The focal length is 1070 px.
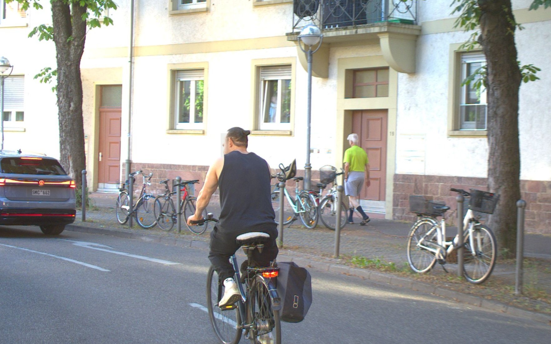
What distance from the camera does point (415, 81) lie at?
21865 millimetres

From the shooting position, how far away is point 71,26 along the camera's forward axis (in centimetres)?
2443

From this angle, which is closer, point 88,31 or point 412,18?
point 412,18

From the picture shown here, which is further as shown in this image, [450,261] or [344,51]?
[344,51]

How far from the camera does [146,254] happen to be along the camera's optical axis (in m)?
15.8

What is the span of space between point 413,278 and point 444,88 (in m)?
8.64

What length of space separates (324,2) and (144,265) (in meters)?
10.0

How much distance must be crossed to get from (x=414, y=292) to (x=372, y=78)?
38.2ft

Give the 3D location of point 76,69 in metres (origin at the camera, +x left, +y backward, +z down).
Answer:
(4.55, -24.46, -2.34)

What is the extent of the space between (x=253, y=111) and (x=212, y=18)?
2.83 metres

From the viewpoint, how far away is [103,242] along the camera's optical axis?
1813cm

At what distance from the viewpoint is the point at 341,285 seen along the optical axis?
1300 centimetres

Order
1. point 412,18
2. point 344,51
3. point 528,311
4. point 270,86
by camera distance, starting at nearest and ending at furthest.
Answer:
1. point 528,311
2. point 412,18
3. point 344,51
4. point 270,86

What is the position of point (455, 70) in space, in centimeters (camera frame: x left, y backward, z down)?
(-351, -2088, -198)

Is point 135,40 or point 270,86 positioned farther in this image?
point 135,40

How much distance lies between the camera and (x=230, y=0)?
86.5 ft

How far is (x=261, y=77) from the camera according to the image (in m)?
25.5

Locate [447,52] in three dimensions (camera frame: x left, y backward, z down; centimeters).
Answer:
(-339, -2104, -234)

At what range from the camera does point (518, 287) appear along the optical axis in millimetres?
12394

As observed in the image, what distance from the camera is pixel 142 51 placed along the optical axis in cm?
2834

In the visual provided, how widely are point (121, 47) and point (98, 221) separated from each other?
8446 millimetres

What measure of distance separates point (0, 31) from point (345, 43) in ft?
41.7

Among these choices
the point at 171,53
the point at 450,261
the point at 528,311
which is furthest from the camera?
the point at 171,53
